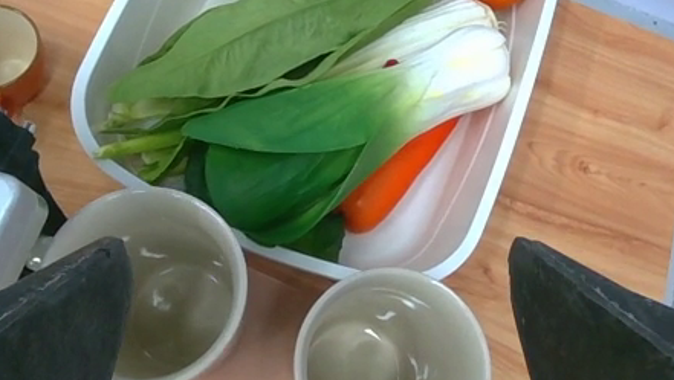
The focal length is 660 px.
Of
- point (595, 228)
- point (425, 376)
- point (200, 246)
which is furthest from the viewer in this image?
point (595, 228)

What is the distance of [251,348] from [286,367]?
2.6 cm

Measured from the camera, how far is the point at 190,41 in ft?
1.39

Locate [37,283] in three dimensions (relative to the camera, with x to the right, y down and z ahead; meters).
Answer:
(-0.050, 0.016, 0.109)

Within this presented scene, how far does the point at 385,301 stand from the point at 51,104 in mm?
290

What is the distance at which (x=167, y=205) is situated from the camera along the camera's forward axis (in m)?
0.31

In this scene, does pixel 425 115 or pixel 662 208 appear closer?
pixel 425 115

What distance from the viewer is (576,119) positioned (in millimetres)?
542

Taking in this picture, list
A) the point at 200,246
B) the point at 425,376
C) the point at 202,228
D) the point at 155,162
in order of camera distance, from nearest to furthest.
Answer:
1. the point at 202,228
2. the point at 200,246
3. the point at 425,376
4. the point at 155,162

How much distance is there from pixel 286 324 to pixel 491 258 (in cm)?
16.3

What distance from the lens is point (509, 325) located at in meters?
0.48

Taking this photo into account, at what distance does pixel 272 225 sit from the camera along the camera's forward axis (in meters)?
0.40

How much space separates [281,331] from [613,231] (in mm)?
273

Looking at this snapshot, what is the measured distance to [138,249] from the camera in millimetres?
357

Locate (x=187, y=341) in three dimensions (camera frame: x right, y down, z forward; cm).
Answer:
(-8.4, 8.4, 36.6)

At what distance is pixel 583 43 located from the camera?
1.859 ft

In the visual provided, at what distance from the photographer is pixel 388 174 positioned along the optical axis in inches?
17.86

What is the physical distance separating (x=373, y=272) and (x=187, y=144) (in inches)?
6.07

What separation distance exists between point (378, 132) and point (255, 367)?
0.17 m

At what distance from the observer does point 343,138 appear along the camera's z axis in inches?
15.30

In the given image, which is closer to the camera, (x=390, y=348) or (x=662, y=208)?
(x=390, y=348)

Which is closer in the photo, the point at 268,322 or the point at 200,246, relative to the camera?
the point at 200,246

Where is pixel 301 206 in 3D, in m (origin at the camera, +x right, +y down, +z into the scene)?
(-0.022, 0.010, 0.406)
